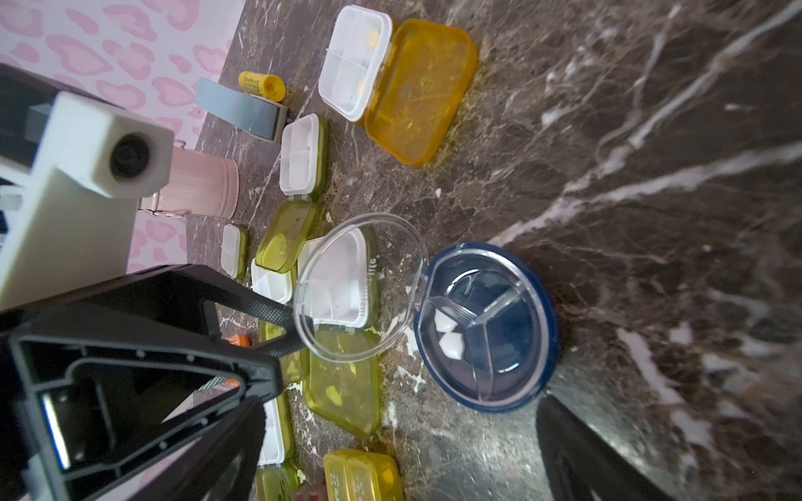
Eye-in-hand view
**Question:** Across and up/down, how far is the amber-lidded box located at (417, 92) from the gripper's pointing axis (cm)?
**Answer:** Go 1.1 cm to the right and 9.3 cm up.

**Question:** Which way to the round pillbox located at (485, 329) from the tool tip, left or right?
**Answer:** It's right for the round pillbox located at (485, 329).

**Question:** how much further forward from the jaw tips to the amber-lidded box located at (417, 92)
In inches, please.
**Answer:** 5.7 in or so.

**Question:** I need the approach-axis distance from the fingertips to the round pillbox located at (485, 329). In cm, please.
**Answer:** About 4.6 cm along the axis.

